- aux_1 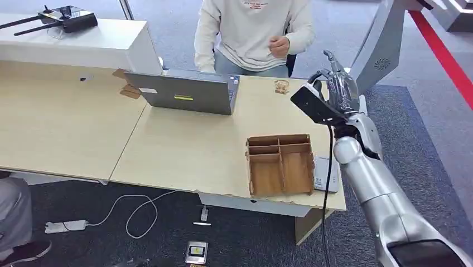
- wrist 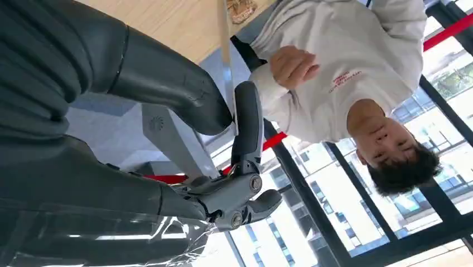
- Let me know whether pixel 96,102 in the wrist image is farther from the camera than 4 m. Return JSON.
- {"answer": false}
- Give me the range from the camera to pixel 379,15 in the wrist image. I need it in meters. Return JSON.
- {"answer_m": 0.83}
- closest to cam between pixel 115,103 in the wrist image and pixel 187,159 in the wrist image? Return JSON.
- {"answer": "pixel 187,159 in the wrist image"}
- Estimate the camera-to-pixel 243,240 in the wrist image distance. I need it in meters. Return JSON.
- {"answer_m": 3.78}
